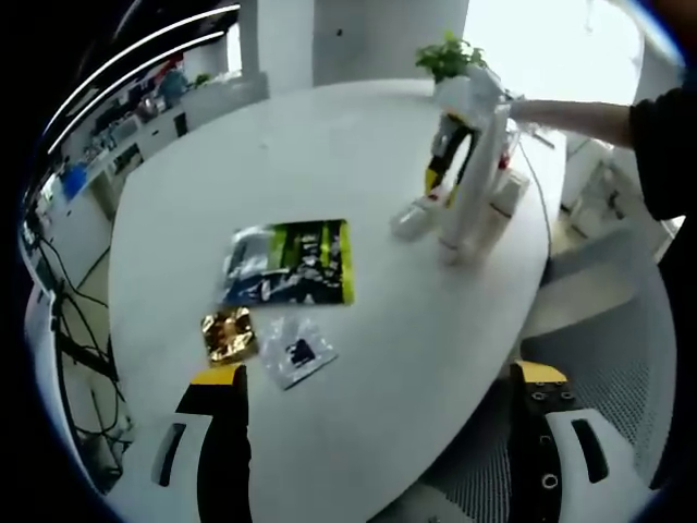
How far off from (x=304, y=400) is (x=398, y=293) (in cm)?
14.0

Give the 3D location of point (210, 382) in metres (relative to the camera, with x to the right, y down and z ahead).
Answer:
(-0.069, 0.050, 0.073)

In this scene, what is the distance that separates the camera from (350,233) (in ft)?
0.928

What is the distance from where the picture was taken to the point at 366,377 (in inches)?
7.37

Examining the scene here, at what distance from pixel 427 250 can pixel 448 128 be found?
0.568 ft

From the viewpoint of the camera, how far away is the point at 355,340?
0.207 meters

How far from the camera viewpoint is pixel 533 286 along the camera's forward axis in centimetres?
25.1

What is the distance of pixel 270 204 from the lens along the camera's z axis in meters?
0.312

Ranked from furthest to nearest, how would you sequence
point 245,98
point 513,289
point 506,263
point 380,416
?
point 245,98 → point 506,263 → point 513,289 → point 380,416

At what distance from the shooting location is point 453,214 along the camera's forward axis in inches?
8.17

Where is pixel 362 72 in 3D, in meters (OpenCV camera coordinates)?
(-0.086, -1.962, 1.694)

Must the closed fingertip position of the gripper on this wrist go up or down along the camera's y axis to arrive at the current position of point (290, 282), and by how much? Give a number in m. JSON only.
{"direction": "up", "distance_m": 0.035}

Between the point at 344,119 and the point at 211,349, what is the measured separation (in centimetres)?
61.6

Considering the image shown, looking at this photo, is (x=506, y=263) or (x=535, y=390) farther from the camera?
(x=506, y=263)

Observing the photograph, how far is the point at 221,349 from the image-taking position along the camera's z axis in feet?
0.613

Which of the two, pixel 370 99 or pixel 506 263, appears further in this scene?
pixel 370 99

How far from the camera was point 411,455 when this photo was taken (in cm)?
14.5

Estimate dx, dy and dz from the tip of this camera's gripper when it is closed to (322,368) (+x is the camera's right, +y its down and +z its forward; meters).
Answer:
(-0.040, 0.039, 0.065)

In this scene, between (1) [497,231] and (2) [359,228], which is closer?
(1) [497,231]

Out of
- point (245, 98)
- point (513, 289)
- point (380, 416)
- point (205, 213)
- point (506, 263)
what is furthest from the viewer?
point (245, 98)

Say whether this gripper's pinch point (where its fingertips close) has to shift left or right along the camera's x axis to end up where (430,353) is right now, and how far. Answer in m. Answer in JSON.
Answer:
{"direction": "right", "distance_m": 0.059}

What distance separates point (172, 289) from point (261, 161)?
11.79 inches

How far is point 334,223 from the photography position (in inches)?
11.48

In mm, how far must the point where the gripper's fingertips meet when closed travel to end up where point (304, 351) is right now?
96

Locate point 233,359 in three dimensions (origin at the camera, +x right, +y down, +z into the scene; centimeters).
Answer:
(-13.3, 8.8, 18.3)

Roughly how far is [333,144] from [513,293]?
431mm

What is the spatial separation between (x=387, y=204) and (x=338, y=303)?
0.166 m
